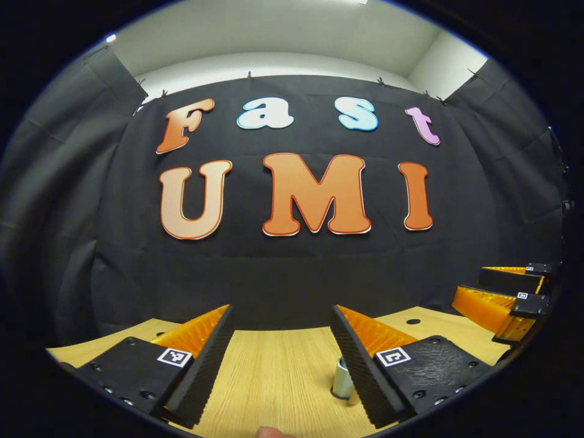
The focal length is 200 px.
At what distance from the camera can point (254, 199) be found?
2.047 feet

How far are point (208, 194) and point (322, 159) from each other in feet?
1.361

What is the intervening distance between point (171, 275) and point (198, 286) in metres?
0.111

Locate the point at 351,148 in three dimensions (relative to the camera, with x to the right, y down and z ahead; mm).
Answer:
(227, -300, 662)

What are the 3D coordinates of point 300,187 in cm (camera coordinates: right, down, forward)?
(2.9, -11.6, 61.6)

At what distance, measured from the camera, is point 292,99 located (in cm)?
68.8

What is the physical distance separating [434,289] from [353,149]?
0.741 metres

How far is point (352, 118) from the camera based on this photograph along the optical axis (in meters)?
0.684

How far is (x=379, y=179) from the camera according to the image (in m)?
0.659

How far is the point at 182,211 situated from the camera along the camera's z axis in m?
0.588

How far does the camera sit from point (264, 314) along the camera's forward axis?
57.7 centimetres

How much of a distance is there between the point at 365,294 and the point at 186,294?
0.632m

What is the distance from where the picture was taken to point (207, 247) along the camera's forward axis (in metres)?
0.585

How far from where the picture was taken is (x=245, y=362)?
1.248ft

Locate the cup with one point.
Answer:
(340, 378)
